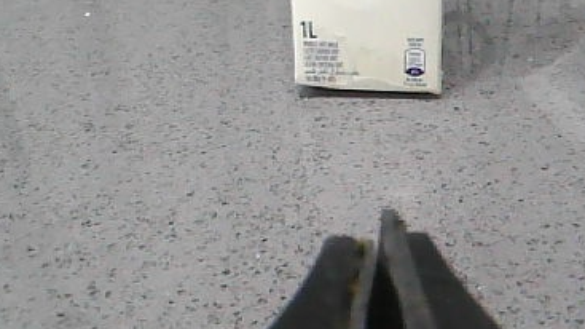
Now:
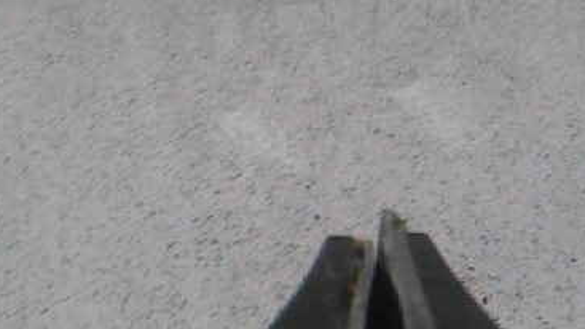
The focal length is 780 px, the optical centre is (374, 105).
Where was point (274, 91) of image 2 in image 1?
hidden
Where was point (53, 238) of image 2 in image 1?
[209, 108]
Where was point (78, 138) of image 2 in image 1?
[235, 47]
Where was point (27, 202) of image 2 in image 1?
[188, 84]
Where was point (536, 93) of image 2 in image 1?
out of view
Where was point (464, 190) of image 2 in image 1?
out of view
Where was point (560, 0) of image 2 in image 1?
out of view
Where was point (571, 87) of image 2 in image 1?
out of view
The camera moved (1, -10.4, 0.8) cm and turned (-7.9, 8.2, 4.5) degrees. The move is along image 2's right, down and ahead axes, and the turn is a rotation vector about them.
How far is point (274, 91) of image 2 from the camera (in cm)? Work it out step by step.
In image 1: hidden, so can't triangulate
Depth by eye ≈ 45.7 cm
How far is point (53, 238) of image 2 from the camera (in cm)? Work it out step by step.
In image 1: (209, 108)
Lens distortion: small
Corrected for the turn = (209, 108) rotated by (7.9, -8.2, -4.5) degrees = (82, 16)
Disparity in y = 16 - 238 = -222 px
Pixels from centre = 16 - 105 = -89 px
Depth = (focal length × move down - pixels from centre × move ahead) / disparity = (780 × (-10.4) - (-89) × 0.8) / (-222) = (-8112 - (-71.2)) / (-222) = -8040.8 / (-222) = 36.2 cm
